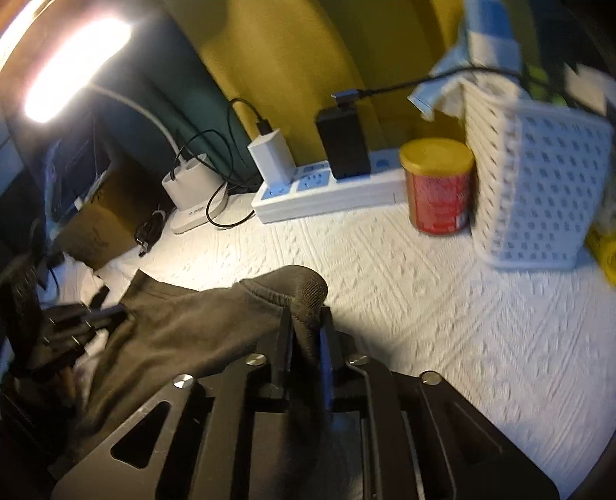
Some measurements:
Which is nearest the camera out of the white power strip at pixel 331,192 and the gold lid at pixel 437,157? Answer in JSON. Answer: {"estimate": "gold lid"}
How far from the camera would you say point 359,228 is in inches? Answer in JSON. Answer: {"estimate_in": 8.1}
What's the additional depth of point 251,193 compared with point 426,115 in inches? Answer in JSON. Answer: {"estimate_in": 7.2}
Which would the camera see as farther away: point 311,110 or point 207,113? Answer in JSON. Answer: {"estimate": "point 207,113"}
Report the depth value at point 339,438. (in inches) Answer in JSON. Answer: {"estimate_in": 3.8}
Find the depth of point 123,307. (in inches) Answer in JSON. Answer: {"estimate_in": 7.5}
